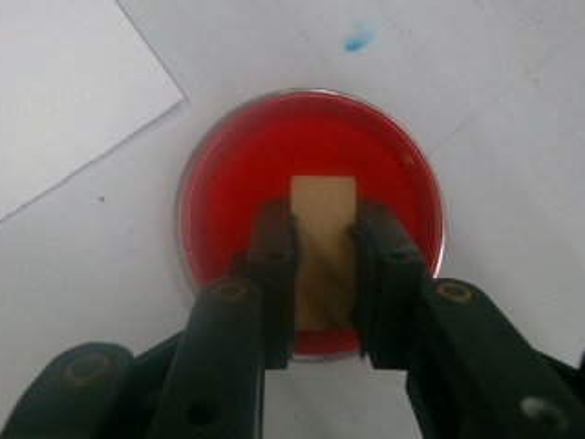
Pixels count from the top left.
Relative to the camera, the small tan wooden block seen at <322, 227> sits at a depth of 9cm.
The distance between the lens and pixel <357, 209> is 9cm.
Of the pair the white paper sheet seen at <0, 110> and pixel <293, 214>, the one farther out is the white paper sheet seen at <0, 110>.
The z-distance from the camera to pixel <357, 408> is 12cm.
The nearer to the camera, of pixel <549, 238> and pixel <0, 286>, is pixel <0, 286>.
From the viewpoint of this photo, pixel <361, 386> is 12cm away.
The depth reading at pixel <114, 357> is 6cm.
